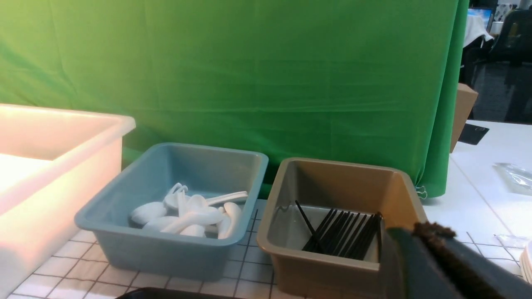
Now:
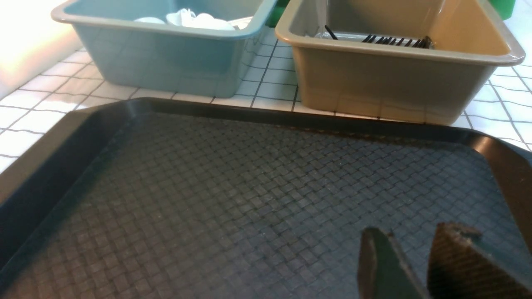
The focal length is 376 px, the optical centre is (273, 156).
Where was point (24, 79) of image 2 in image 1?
[38, 261]
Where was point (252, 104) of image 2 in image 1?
[235, 291]
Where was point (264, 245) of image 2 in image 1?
out of view
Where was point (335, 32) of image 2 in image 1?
[303, 206]
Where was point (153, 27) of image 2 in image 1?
[159, 237]
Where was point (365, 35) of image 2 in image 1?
[328, 209]
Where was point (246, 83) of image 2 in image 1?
[230, 263]
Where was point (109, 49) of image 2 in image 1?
[119, 246]
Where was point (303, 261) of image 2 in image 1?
out of view
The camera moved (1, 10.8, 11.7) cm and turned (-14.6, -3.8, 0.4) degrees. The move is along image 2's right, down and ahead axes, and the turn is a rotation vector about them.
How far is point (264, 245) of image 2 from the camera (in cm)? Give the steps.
Same point in image 1: out of view, so can't triangulate
Estimated depth ≈ 28.4 cm
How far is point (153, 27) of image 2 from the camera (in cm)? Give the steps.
Same point in image 1: (159, 237)
Lens distortion: small
Corrected for the turn = (159, 237) rotated by (14.6, 3.8, -0.4) degrees = (188, 140)
Disparity in y = 140 - 27 = 113 px
Pixels from centre = 140 - 156 = -16 px
Depth = (focal length · move down - pixels from centre · move ahead) / disparity = (376 · 10.8 - (-16) · 11.7) / 113 = (4060.8 - (-187.2)) / 113 = 4248 / 113 = 37.6 cm
